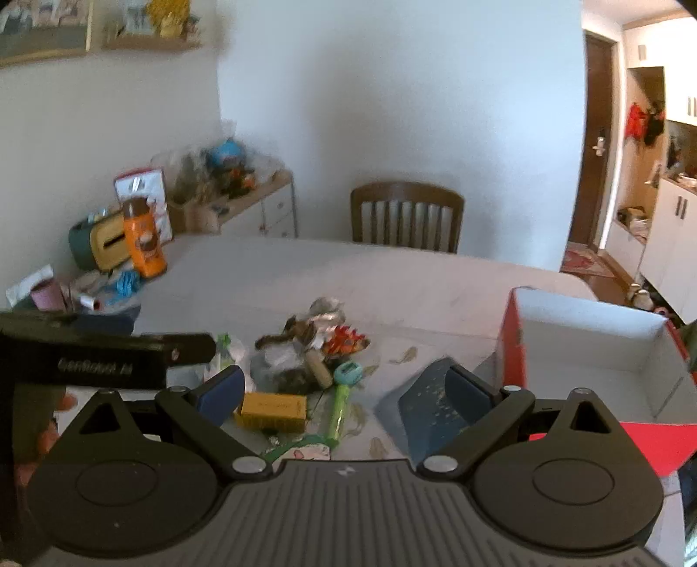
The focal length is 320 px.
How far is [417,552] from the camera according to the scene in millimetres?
35

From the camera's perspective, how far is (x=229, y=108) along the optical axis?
1.273 meters

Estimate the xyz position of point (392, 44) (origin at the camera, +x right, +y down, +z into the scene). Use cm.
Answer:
(18.3, -97.1, 100.4)

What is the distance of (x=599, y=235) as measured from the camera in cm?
234.6

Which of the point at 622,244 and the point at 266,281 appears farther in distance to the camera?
the point at 622,244

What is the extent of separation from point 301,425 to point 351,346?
5.10 inches

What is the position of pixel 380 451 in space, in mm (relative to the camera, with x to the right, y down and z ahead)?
(36, 170, 318)

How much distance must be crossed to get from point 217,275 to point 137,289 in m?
0.193

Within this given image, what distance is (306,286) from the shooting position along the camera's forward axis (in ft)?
2.030

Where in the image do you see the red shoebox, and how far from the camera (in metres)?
(584,344), 0.377 metres

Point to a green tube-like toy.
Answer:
(342, 399)

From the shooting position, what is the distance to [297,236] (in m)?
1.544

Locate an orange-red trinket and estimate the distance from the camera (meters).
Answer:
(343, 343), 0.422 meters

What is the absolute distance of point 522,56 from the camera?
0.888 meters

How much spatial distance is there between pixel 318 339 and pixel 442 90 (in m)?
1.139

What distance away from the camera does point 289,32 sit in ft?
3.432

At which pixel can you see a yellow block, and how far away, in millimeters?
[274, 410], 326 millimeters

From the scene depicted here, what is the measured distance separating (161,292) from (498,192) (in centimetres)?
126.4

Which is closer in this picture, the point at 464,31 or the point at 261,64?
the point at 464,31

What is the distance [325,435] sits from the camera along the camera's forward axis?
0.337m

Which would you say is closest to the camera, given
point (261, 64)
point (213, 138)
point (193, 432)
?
point (193, 432)

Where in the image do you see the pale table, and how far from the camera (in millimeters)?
[392, 279], 631 millimeters
